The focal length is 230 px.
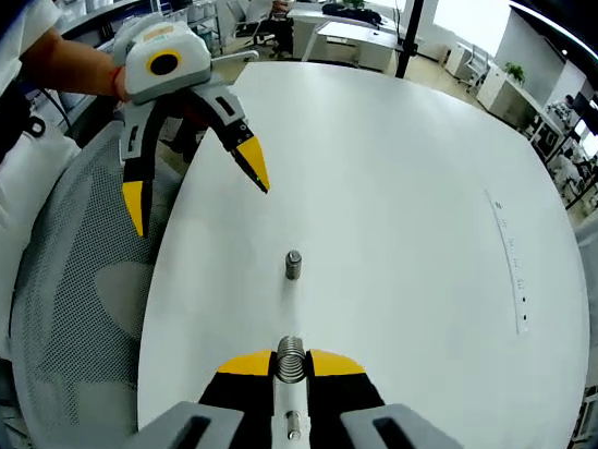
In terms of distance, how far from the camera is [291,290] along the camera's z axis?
0.830ft

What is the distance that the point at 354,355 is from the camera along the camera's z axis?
0.715 feet

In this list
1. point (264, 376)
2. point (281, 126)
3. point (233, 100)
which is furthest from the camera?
point (281, 126)

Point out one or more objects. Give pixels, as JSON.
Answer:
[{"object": "white power strip", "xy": [511, 269]}, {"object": "grey mesh chair", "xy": [71, 300]}]

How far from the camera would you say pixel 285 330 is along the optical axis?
23.0 centimetres

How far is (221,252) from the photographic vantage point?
272 millimetres

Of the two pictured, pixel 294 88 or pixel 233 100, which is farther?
pixel 294 88

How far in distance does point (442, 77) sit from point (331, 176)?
4.15 metres

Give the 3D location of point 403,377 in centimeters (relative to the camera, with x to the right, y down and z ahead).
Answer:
(12.4, 17.5, 20.3)

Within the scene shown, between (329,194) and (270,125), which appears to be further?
(270,125)

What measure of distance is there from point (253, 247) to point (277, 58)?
2997mm

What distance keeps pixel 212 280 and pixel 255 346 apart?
9.2cm

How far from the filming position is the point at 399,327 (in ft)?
0.77

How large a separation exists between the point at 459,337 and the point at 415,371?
8.2 cm

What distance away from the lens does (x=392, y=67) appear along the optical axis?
2314 millimetres

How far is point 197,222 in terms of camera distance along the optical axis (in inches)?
11.45

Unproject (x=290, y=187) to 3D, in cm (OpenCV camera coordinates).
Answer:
(-1.2, -5.2, 32.5)

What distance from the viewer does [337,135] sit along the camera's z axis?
0.39m
